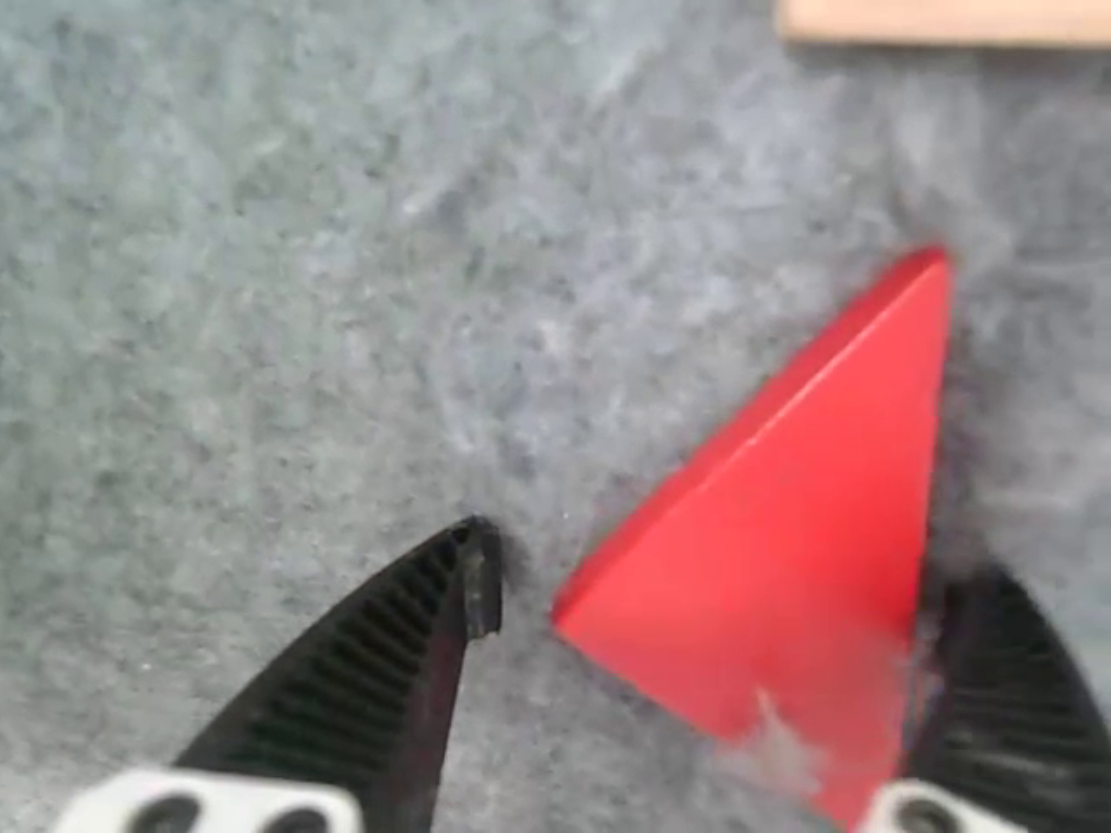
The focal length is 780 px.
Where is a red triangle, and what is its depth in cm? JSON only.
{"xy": [761, 573], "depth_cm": 10.5}
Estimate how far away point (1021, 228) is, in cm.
9.1
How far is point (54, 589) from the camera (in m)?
0.128
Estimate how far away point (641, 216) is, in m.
0.094
